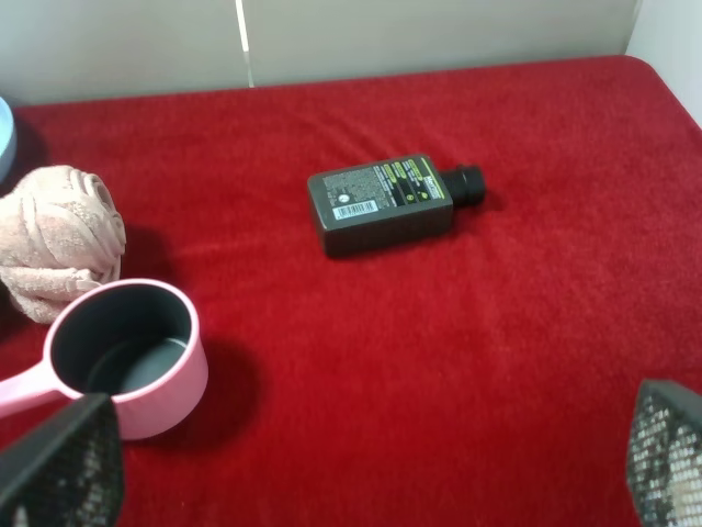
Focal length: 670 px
[request] What is the distance between the camera and the point at (63, 36)? Round it.
[reply] Around 61 centimeters.
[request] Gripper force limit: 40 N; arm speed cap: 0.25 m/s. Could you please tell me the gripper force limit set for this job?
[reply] 40 N
[request] Of the point at (670, 40) and the bottle located at (385, 203), which has the smaller depth?
[reply] The bottle located at (385, 203).
[request] Tell me the distance between the camera and the point at (36, 352). Round it.
[reply] Around 45 centimeters.
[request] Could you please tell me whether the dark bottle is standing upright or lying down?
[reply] The dark bottle is lying on its side.
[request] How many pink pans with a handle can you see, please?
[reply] There is one pink pan with a handle.
[request] What distance separates the point at (63, 36) from the bottle located at (385, 203)? Round it.
[reply] Around 35 centimeters.
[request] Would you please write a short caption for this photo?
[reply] Household items on a red cloth surface
